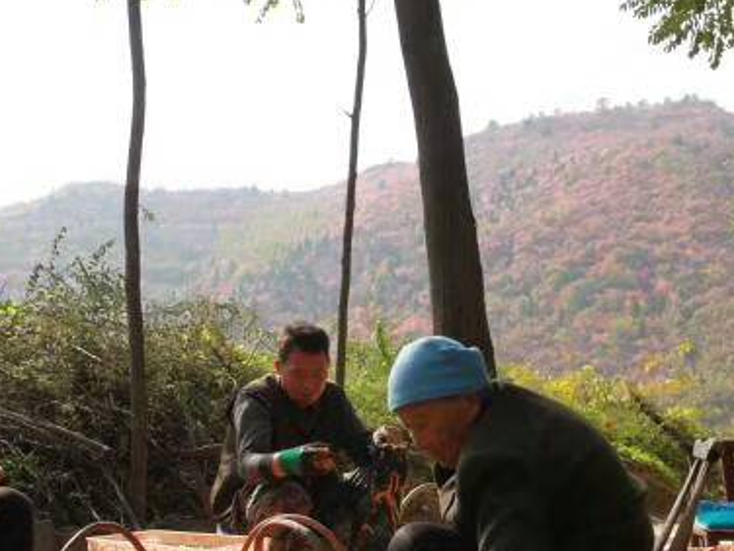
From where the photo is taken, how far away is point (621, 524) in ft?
11.5

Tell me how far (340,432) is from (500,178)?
64461mm

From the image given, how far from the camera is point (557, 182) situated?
2602 inches

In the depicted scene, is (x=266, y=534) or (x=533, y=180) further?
(x=533, y=180)

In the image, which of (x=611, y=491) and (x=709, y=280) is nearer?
(x=611, y=491)

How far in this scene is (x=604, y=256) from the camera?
5423 centimetres

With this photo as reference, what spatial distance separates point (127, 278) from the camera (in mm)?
6881

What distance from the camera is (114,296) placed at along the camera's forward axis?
9502mm

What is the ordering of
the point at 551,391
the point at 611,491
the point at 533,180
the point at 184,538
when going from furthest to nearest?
1. the point at 533,180
2. the point at 551,391
3. the point at 184,538
4. the point at 611,491

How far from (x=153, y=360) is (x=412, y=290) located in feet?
150

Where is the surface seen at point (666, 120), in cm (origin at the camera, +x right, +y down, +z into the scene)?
(1835, -945, 7659)

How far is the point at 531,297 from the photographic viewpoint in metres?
51.2

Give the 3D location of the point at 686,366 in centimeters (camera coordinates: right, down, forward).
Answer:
(1104, 315, 4273)

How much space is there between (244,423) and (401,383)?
238 cm

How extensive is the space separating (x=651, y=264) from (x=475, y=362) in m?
50.7

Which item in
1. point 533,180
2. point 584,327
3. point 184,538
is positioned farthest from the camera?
point 533,180

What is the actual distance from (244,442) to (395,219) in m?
60.8

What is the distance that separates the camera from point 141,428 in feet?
23.1

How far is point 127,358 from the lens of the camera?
900cm

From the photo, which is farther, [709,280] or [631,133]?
[631,133]

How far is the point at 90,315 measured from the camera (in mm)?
9359

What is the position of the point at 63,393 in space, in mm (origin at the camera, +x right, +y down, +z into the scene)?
(-2101, 819, 8535)

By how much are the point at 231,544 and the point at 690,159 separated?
6278cm
